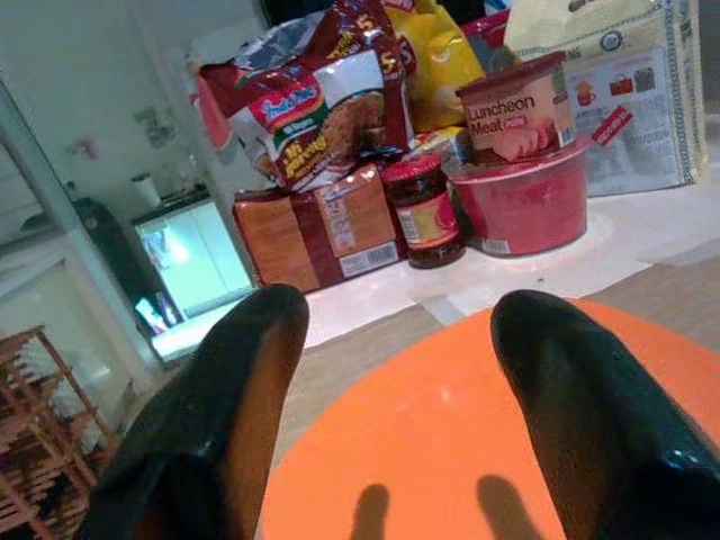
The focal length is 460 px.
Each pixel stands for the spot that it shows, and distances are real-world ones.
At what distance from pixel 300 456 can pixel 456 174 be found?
0.311 m

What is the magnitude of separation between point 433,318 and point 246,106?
282 mm

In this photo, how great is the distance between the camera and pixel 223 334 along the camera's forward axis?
7.7 cm

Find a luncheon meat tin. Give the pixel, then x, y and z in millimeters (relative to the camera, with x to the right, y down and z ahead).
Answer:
[516, 111], at (130, -136, 397)

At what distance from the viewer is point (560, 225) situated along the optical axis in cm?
41.5

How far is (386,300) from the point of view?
44.6 cm

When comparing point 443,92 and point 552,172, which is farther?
point 443,92

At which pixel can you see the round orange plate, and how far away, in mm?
(450,450), 233 mm

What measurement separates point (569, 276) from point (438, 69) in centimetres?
25.7

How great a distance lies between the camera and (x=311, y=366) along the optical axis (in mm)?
371

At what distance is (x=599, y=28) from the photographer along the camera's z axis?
425 millimetres

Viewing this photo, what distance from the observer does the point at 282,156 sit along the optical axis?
0.480m

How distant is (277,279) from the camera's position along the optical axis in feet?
1.698

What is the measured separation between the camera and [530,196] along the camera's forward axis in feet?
1.314

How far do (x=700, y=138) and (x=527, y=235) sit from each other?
0.215 meters

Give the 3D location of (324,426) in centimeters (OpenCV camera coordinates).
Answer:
(-2.5, 9.4, 27.3)

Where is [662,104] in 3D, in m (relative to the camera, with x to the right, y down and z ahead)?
(0.273, -0.153, 0.423)

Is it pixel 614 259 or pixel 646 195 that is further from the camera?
pixel 646 195

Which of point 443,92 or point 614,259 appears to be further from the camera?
point 443,92
